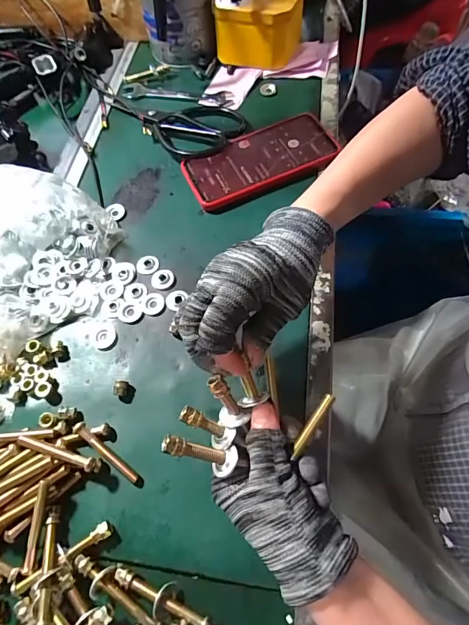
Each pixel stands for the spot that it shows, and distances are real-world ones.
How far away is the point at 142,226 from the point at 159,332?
4.92 inches

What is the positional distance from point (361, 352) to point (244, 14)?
1.395ft

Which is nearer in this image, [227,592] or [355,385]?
[227,592]

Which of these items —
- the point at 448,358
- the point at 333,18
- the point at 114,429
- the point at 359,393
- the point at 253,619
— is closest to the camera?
the point at 253,619

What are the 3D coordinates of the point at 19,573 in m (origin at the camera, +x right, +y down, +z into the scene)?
(-0.148, 0.180, 0.264)

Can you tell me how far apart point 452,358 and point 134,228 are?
1.119 ft

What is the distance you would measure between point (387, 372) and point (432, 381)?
0.212 feet

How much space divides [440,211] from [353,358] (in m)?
0.355

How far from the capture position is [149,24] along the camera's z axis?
0.498 m

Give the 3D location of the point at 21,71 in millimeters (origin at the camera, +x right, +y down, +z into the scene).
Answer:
(-296, -335, 530)

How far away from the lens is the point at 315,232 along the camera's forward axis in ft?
0.836

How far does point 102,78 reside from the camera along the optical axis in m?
0.526

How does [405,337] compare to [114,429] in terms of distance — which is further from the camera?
[405,337]

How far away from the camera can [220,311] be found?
8.49 inches

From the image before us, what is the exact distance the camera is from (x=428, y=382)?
37.8 centimetres

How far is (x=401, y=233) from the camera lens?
2.318 feet

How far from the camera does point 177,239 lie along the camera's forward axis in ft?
1.294

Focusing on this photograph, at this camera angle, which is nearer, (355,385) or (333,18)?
(355,385)

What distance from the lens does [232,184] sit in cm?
40.8

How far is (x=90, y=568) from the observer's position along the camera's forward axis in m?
0.259

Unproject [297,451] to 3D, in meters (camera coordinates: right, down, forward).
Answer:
(0.040, 0.088, 0.242)

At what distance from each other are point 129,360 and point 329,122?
1.167 feet

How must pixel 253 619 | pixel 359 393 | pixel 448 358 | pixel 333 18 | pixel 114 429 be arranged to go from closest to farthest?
pixel 253 619 → pixel 114 429 → pixel 448 358 → pixel 359 393 → pixel 333 18
